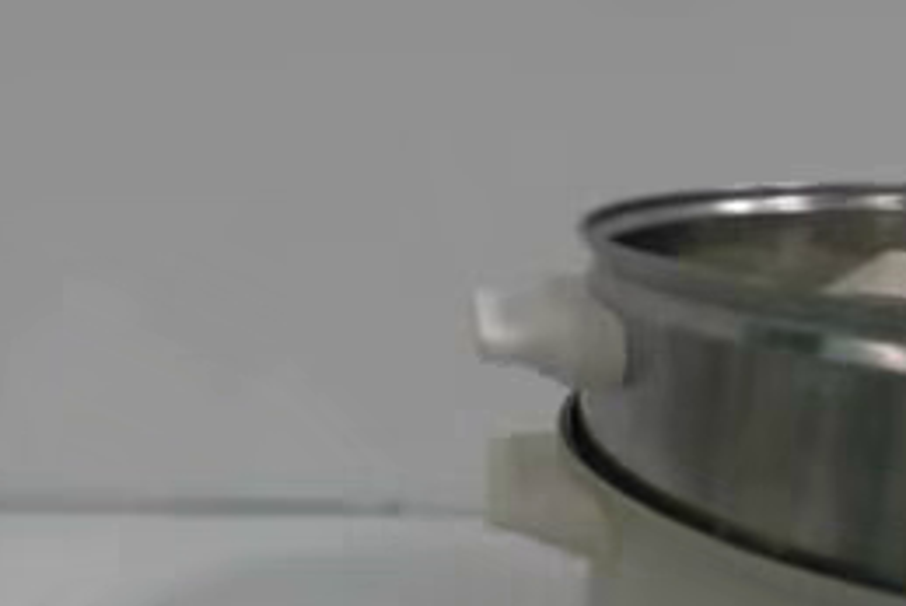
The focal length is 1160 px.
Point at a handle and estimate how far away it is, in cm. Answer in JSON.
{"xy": [547, 327], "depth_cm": 36.4}
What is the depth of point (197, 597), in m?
0.625
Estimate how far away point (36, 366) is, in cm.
71.8
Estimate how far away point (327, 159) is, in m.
0.668
